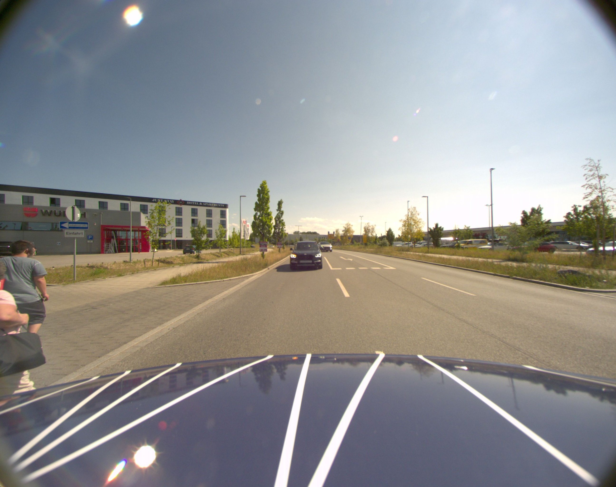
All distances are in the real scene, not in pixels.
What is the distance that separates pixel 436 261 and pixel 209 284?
15001mm

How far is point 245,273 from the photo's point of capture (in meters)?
10.8

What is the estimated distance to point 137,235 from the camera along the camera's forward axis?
1501 inches

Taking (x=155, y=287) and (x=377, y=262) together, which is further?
(x=377, y=262)

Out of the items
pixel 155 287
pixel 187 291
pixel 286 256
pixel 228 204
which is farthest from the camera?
pixel 228 204

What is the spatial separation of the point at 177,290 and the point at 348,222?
207ft

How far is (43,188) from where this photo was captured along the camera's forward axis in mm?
49539

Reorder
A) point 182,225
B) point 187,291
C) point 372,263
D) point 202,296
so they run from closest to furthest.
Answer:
point 202,296
point 187,291
point 372,263
point 182,225

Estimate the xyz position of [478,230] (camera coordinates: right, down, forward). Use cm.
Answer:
(5785, -529, 7377)

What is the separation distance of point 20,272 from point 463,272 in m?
15.0

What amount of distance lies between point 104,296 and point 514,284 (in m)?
14.6

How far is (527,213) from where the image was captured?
22126mm

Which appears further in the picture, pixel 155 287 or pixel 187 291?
pixel 155 287

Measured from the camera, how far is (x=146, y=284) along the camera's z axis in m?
8.56

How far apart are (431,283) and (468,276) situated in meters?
3.46

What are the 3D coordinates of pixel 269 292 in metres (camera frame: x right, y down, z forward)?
(-1.39, 1.59, 7.48)

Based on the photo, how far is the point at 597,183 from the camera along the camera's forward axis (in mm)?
12577

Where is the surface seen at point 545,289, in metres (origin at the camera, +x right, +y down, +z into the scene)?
(8.32, 1.52, 7.61)

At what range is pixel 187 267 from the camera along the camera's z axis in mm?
13969

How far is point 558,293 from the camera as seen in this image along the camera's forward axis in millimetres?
7006

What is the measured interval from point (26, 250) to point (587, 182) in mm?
52581

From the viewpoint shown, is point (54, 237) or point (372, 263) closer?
point (372, 263)

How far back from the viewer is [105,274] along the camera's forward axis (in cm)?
1071
